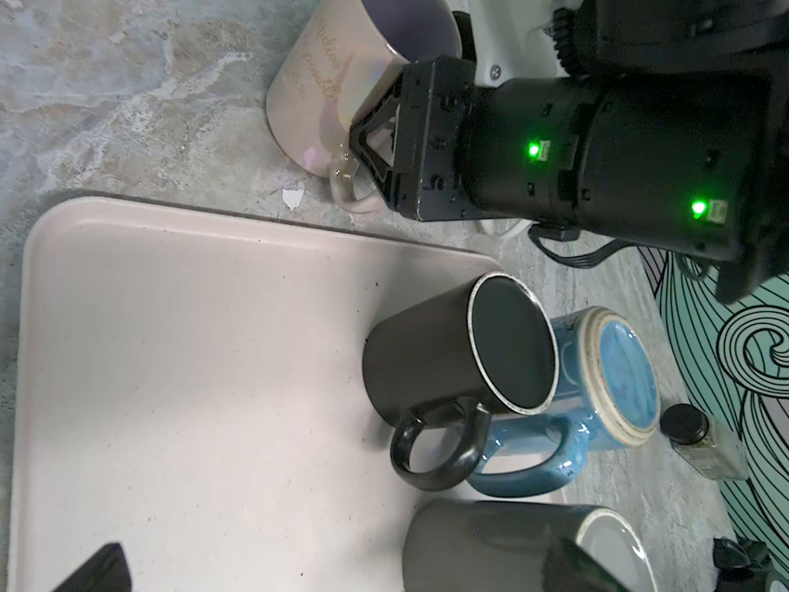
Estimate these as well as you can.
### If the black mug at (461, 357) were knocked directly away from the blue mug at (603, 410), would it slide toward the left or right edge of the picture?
left

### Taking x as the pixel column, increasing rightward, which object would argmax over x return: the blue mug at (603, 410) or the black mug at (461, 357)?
the blue mug

